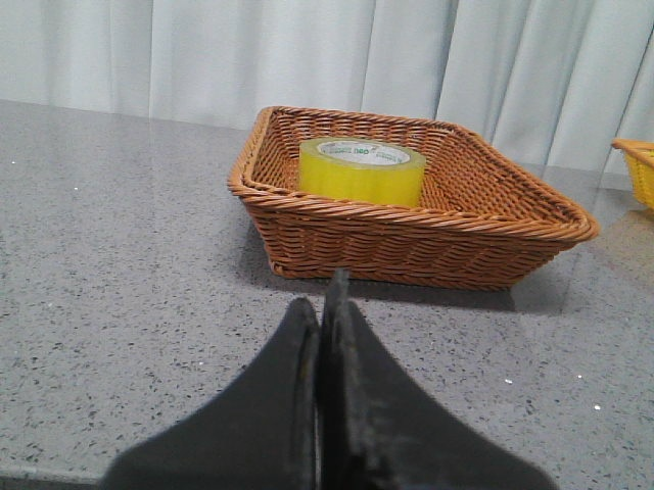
Operator: Would you say the spot at pixel x=365, y=60 or the spot at pixel x=519, y=385 is farther from the camera?
Robot: spot at pixel x=365, y=60
Operator: So how far away from us is the spot at pixel x=426, y=124 in this picture in inches? Leave out the unit.
Robot: 23.8
Operator: Checking: how far is the spot at pixel x=284, y=331 from my camera right now in inches? Leave out the unit.
Robot: 4.1
Operator: What's the depth of the spot at pixel x=332, y=35 in this frame in inches? Leave out the unit.
Robot: 28.5
Operator: Compare the depth of the spot at pixel x=556, y=233 and the spot at pixel x=547, y=410; which is closer to the camera?
Robot: spot at pixel x=547, y=410
